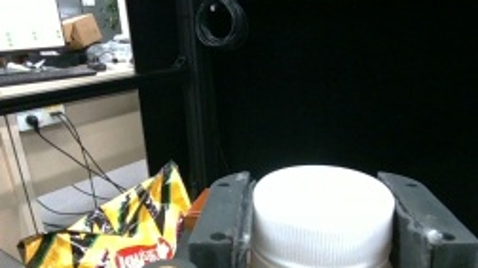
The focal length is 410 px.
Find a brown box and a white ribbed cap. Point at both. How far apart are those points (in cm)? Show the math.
Brown box: at (80, 29), depth: about 183.2 cm
White ribbed cap: at (306, 261), depth: about 7.4 cm
Gap across the image: about 112.4 cm
Depth gap = 183.2 - 7.4 = 175.8 cm
Straight-line distance = sqrt(gap across the image^2 + depth gap^2) = sqrt(112.4^2 + 175.8^2) = 208.7 cm
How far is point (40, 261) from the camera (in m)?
0.32
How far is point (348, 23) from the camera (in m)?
1.15
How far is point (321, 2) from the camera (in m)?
1.17
